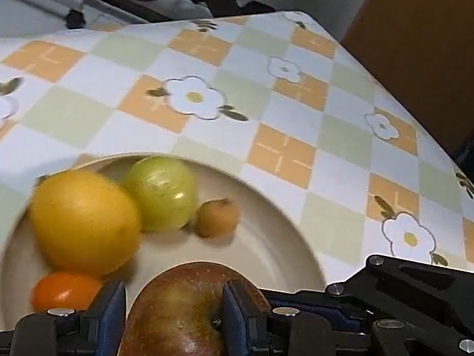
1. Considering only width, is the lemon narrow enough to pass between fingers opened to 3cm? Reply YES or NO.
NO.
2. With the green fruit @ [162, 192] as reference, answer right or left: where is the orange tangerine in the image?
left
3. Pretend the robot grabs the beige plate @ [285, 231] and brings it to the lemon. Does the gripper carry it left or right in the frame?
left
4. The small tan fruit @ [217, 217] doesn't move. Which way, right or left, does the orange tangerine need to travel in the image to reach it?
right
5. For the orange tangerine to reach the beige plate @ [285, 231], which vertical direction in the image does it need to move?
up
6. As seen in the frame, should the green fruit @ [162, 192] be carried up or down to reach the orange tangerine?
down
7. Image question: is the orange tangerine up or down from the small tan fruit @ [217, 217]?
down
